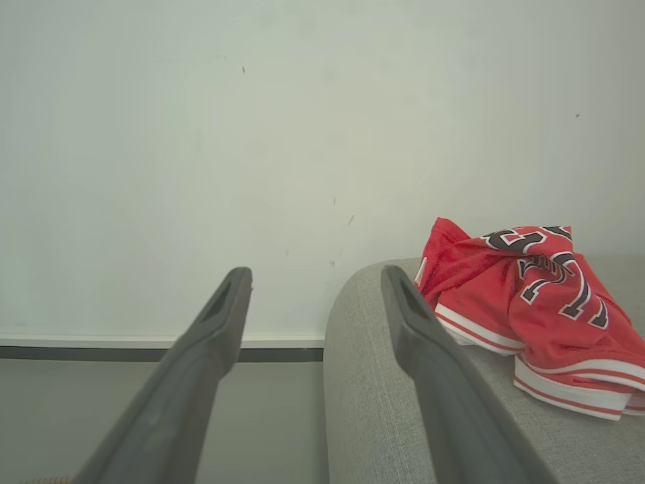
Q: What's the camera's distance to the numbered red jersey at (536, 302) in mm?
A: 232
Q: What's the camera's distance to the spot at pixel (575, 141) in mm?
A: 556
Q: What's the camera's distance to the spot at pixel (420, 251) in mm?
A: 625
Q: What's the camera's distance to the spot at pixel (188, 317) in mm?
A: 663
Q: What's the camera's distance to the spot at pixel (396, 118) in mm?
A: 539
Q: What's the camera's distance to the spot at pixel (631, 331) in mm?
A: 226
